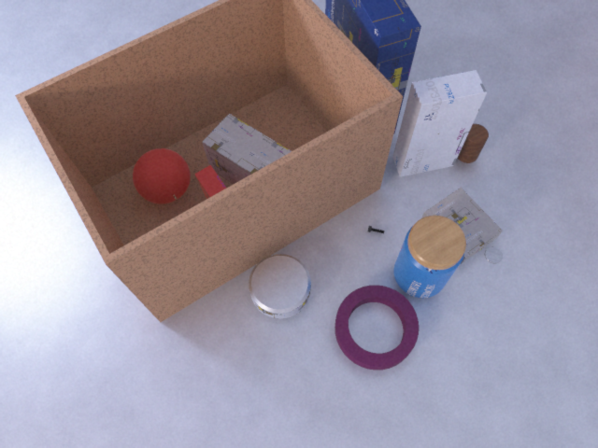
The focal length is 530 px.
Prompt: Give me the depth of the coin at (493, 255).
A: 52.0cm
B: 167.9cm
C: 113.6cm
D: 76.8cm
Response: D

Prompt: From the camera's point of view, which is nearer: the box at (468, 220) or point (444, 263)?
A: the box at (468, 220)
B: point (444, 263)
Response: B

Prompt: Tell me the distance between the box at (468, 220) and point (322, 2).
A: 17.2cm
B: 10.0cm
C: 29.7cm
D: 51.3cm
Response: D

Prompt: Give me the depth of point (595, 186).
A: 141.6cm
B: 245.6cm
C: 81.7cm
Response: C

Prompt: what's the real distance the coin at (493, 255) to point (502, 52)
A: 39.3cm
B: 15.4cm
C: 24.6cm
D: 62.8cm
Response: A

